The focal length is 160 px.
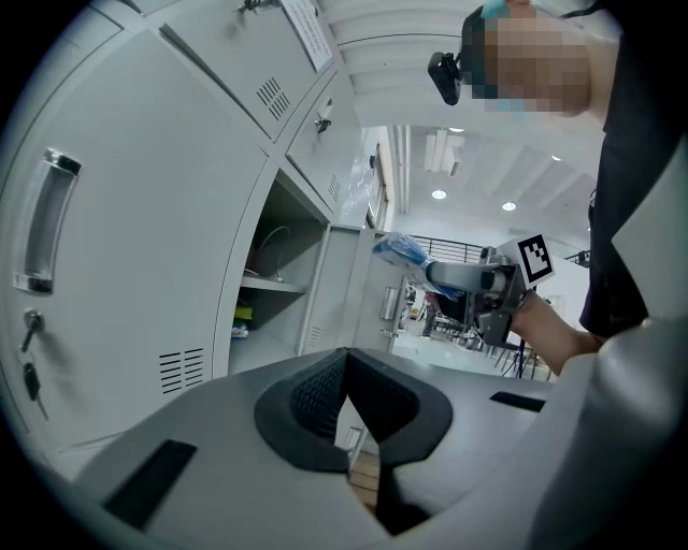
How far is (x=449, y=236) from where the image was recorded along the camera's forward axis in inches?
207.06

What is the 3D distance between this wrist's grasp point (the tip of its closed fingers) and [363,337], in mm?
361

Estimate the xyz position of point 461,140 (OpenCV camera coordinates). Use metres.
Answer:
(2.858, -3.273, 2.789)

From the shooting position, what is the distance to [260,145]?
205 mm

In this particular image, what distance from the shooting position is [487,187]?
3791mm

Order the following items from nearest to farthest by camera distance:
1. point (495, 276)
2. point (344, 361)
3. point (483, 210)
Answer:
point (344, 361) → point (495, 276) → point (483, 210)

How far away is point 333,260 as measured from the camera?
477mm

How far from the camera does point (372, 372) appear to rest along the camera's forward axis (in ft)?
0.26

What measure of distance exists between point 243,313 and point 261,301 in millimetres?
100

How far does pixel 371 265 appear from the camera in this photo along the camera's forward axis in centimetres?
45.9

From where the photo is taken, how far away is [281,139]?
0.24 metres

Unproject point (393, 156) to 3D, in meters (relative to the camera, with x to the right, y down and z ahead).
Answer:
(1.278, -3.071, 3.624)

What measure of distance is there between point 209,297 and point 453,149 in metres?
5.38

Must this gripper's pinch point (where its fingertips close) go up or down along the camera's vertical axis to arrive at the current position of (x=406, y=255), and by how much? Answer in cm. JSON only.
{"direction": "up", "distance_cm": 7.4}

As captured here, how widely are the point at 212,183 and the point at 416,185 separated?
6081mm

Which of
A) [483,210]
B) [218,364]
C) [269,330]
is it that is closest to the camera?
[218,364]

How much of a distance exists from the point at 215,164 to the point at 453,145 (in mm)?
5178

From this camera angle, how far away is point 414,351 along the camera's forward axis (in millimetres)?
1127

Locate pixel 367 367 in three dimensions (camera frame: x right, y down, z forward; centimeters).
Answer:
(1.2, 5.4, 8.4)

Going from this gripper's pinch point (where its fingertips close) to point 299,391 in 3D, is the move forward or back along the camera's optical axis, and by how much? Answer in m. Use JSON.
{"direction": "back", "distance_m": 0.046}

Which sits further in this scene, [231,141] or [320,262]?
[320,262]

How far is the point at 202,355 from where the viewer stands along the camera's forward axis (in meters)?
0.18

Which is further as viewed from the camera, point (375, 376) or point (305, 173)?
point (305, 173)

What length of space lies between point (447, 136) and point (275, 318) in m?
5.03

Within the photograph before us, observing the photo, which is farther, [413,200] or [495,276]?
[413,200]

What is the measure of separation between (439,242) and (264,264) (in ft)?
20.82

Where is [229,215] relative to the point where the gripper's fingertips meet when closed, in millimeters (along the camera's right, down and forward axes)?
(-172, -135, 85)
